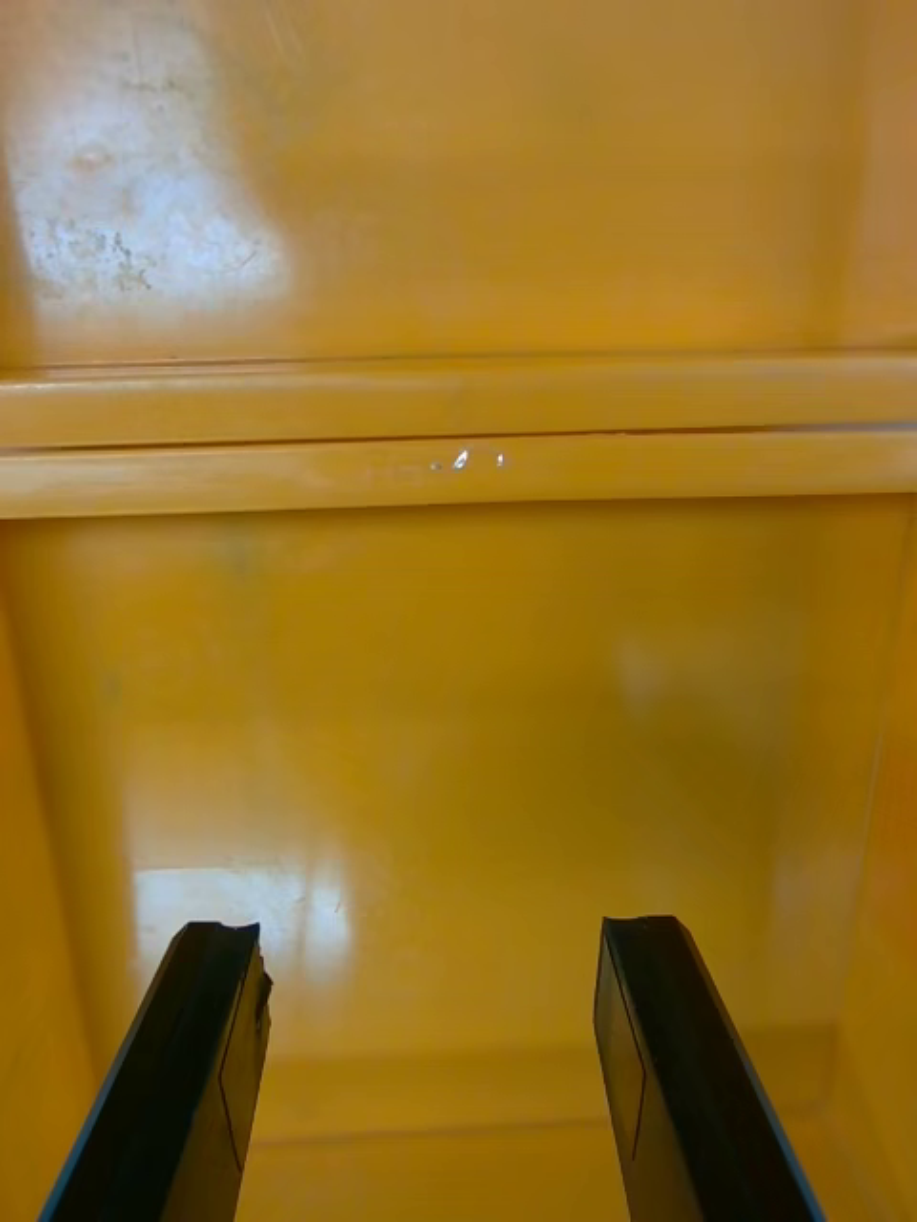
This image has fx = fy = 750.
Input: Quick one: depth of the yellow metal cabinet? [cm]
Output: 17.4 cm
